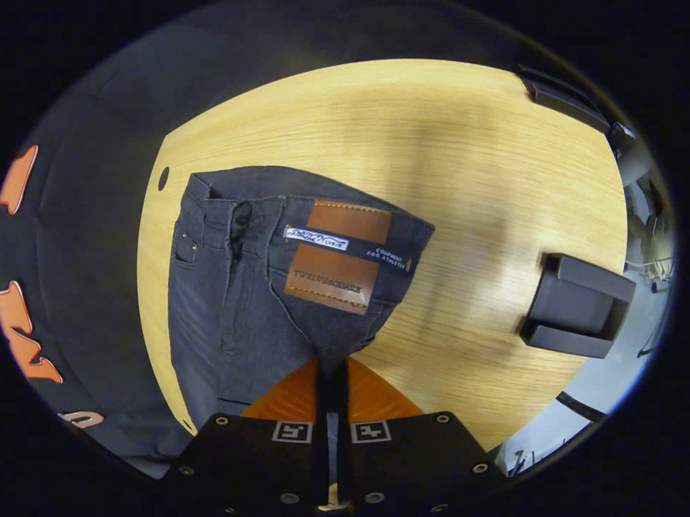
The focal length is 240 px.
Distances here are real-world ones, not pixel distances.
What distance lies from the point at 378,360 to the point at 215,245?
0.17 meters

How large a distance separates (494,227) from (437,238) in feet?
0.12

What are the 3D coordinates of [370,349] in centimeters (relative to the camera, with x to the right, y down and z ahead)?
(1.7, 6.6, 13.6)

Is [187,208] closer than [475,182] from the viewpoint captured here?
No

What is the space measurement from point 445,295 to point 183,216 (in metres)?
0.32

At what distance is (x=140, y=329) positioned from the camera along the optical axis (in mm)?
408

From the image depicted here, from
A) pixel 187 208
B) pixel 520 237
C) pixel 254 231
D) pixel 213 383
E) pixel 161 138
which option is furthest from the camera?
pixel 161 138

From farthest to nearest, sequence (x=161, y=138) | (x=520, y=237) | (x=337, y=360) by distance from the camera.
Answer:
(x=161, y=138) > (x=337, y=360) > (x=520, y=237)

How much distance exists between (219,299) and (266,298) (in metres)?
0.07

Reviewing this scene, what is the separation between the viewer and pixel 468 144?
0.11 metres

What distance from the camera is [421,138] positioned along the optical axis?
0.12 meters

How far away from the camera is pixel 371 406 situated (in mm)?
76

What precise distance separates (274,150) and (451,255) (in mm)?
177

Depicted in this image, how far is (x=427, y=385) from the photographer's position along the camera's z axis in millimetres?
120

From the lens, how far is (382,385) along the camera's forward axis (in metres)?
0.09

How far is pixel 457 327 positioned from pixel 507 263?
0.05 m

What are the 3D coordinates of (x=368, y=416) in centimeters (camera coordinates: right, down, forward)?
(1.0, 6.9, 6.8)

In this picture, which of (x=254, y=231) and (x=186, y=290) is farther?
(x=186, y=290)

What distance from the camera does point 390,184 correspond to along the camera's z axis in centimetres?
13.5

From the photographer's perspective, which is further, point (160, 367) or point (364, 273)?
point (160, 367)

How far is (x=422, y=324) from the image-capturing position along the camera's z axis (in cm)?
12.5

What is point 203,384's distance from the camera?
225 millimetres

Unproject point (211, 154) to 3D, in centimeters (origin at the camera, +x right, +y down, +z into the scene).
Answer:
(-17.3, -16.0, 23.5)
